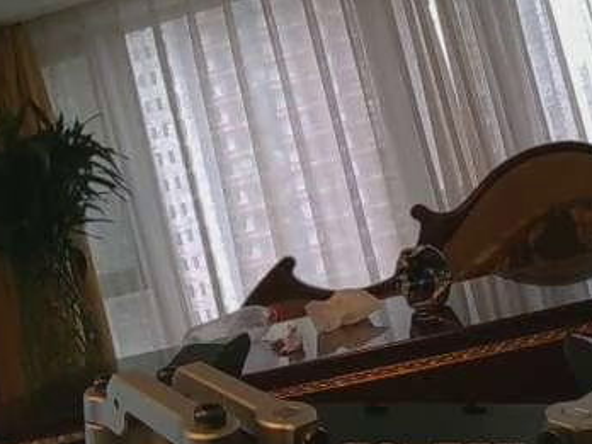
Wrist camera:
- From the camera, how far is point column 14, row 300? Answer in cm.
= 340.7
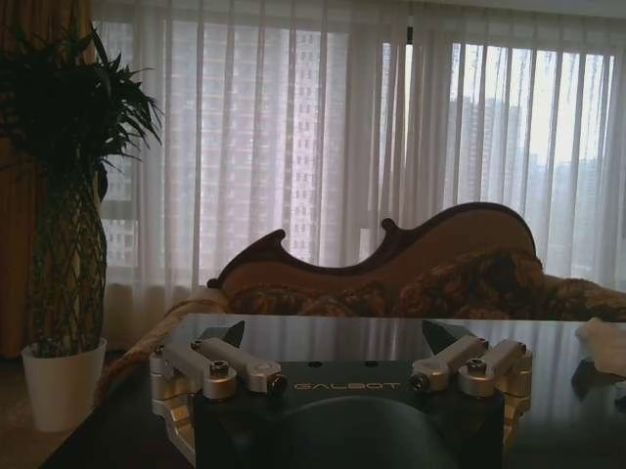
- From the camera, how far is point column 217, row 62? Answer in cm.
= 241.0
